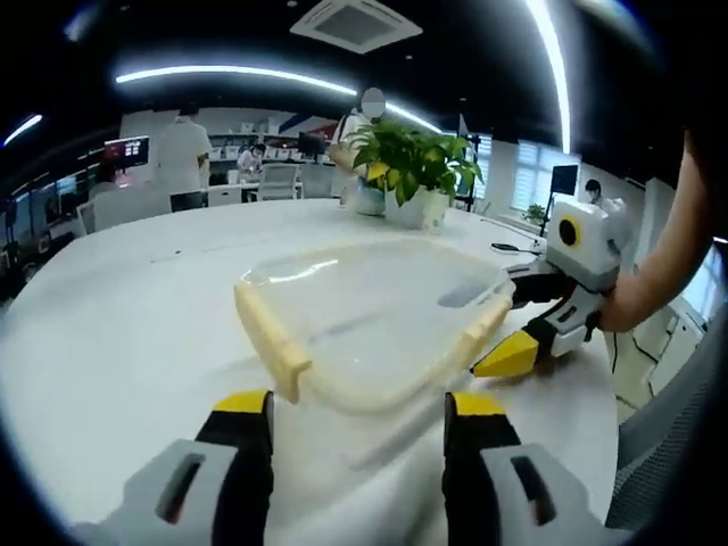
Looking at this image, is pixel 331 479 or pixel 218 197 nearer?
pixel 331 479

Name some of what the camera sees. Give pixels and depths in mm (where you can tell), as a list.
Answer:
- pale yellow latch (271, 339)
- round white tabletop (115, 319)
- clear rectangular plastic food container (371, 319)
- green leafy potted plant (413, 173): 568 mm

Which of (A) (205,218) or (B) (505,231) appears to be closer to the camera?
(A) (205,218)

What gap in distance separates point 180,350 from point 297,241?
12.32 inches

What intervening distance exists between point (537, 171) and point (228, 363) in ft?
19.259

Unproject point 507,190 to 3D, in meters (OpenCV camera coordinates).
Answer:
(3.277, -2.043, 4.319)

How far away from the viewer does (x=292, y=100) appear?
407.0cm

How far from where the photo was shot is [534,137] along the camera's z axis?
3.494m

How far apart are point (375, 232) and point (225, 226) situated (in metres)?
0.363

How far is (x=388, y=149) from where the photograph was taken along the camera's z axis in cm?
56.3

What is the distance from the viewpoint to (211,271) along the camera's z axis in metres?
0.277

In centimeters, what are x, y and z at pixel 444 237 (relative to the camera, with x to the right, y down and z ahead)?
(22.2, -12.0, 60.3)

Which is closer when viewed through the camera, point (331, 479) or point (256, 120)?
point (331, 479)

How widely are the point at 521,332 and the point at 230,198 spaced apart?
2876 mm

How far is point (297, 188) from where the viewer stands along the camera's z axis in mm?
2717

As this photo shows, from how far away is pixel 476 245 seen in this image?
586 mm

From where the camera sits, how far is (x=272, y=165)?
2.393 metres

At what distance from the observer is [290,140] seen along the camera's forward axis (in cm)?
474.9
